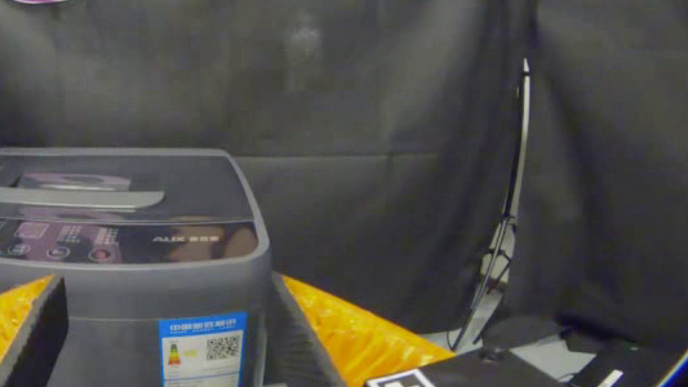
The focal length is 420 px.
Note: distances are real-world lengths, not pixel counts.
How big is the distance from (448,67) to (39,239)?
0.862m

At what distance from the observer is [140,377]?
27.1cm

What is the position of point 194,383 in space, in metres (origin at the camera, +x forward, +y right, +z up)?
(0.297, -0.100, -0.181)

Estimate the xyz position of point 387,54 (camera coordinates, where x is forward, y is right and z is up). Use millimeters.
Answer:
(831, 104, 313)

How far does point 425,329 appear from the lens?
3.986 ft

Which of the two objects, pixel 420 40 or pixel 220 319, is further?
pixel 420 40

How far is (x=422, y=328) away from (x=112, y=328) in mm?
1096

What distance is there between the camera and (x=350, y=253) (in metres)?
0.927

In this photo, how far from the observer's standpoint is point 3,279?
0.680 feet

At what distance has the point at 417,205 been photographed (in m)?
0.962

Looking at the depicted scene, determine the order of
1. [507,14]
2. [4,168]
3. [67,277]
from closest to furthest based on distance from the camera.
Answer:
[67,277], [4,168], [507,14]

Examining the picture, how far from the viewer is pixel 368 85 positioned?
0.827 metres

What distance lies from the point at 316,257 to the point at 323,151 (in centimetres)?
25.6

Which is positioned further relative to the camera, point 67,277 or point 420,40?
point 420,40

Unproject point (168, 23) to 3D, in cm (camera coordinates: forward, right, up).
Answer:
(63.4, -29.4, 34.1)

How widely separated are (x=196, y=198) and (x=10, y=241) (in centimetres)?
18.2

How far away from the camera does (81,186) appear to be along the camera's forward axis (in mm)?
370

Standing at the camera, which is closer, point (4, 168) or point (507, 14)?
point (4, 168)

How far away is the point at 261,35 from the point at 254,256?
568 mm

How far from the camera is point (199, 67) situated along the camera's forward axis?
0.685 metres

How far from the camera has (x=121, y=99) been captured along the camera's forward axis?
65.3 cm

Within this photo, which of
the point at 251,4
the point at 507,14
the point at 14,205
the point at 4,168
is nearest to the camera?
the point at 14,205

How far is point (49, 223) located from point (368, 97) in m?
0.672
